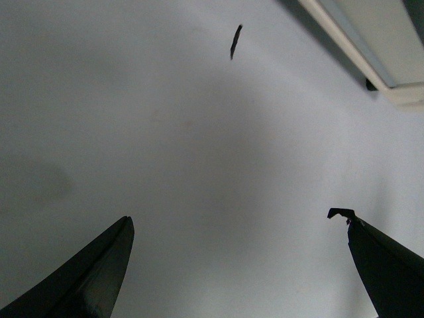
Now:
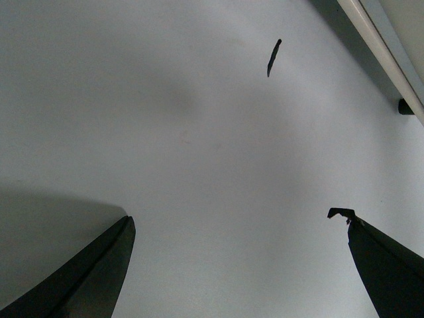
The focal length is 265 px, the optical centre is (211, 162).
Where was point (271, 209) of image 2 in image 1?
[245, 182]
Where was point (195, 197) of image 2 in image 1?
[170, 171]
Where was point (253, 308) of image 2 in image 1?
[235, 273]
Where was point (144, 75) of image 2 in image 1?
[113, 63]
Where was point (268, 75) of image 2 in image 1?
[232, 58]
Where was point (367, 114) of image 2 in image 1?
[334, 91]
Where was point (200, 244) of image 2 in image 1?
[179, 215]
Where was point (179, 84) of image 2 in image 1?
[147, 70]
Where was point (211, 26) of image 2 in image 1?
[172, 15]
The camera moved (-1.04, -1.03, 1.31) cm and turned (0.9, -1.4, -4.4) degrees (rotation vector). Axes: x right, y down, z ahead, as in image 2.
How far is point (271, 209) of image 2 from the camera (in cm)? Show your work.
In image 1: (245, 182)
Lens distortion: small
Corrected for the turn = (245, 182) rotated by (-0.9, 1.4, 4.4) degrees = (250, 189)
Parallax in x = 250 - 271 = -21 px
Pixels from centre = 250 - 211 = 39 px
Depth = (focal length · move right - pixels from centre · move ahead) / parallax = (265 · (-1.04) - 39 · 1.31) / (-21) = (-275.6 - 51.09) / (-21) = -326.69 / (-21) = 15.6 cm
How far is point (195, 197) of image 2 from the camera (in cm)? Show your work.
In image 1: (170, 171)
Lens distortion: small
Corrected for the turn = (170, 171) rotated by (-0.9, 1.4, 4.4) degrees = (176, 172)
Parallax in y = 172 - 197 = -25 px
Pixels from centre = 172 - 162 = 10 px
Depth = (focal length · move down - pixels from centre · move ahead) / parallax = (265 · (-1.03) - 10 · 1.31) / (-25) = (-272.95 - 13.1) / (-25) = -286.05 / (-25) = 11.4 cm
